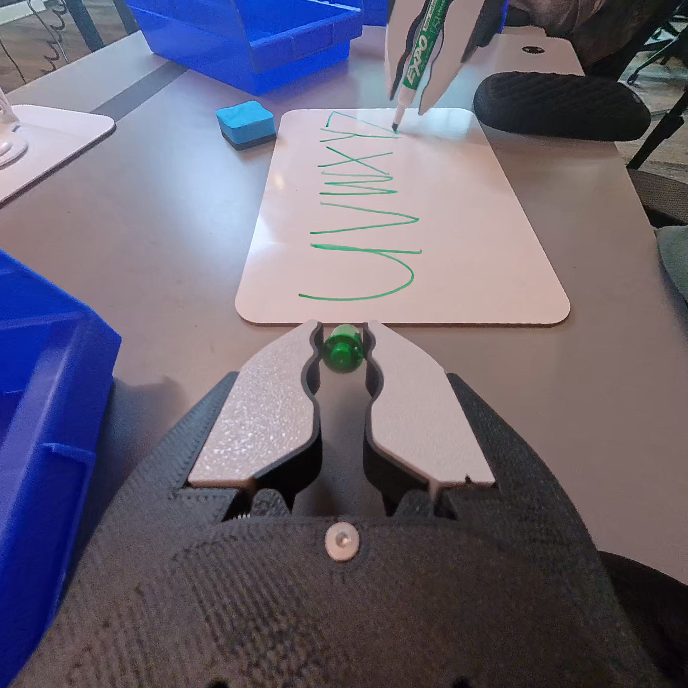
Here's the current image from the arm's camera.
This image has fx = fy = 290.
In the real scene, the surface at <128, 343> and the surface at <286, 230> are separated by 14.2 centimetres, point to point.
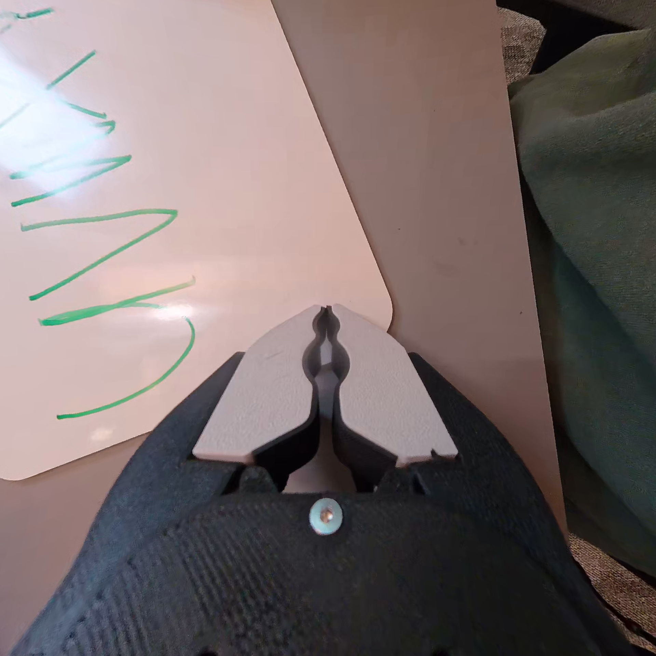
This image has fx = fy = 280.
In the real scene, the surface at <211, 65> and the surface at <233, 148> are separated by 5.2 centimetres, point to point.
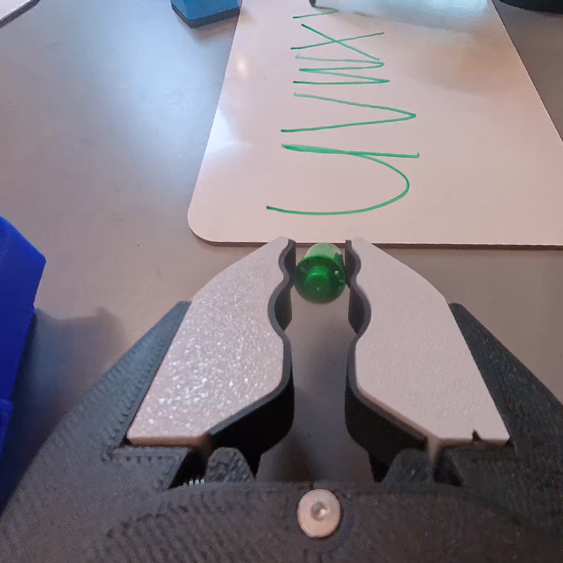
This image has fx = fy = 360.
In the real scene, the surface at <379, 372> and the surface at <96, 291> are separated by 16.1 centimetres, point to point.
